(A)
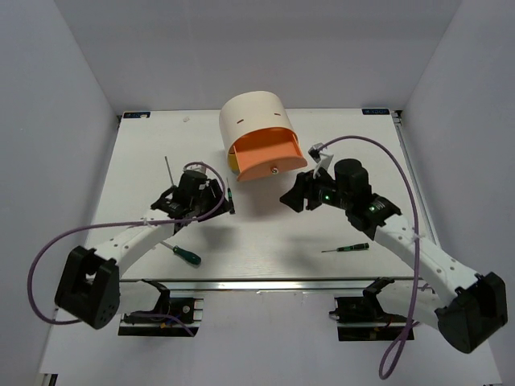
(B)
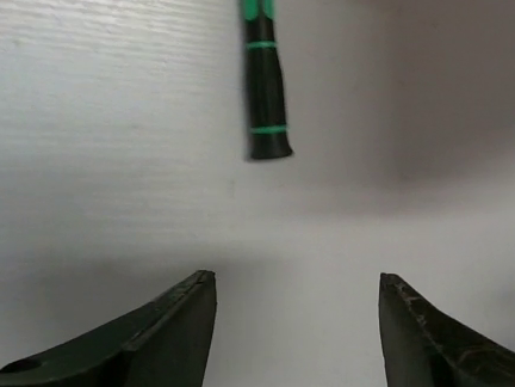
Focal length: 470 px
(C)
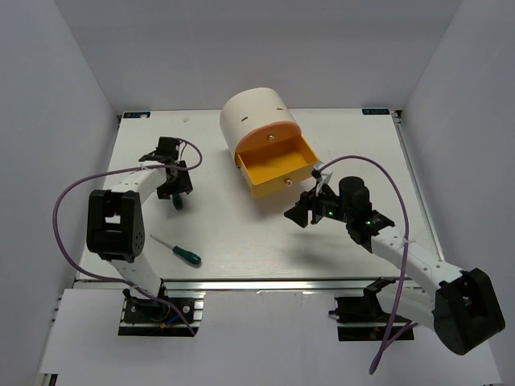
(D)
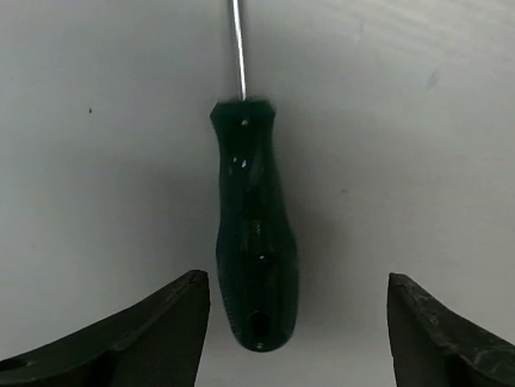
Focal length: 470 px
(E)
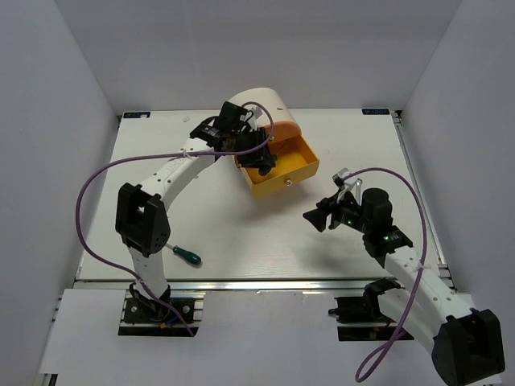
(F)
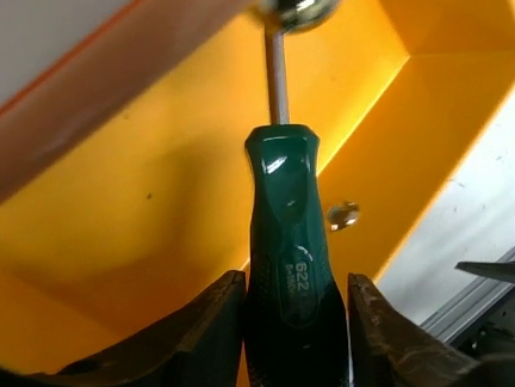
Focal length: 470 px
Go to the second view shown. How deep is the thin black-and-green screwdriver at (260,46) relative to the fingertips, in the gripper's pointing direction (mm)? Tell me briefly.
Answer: Around 102 millimetres forward.
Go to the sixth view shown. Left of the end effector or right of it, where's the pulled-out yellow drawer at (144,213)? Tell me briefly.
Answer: Left, judging by the image.
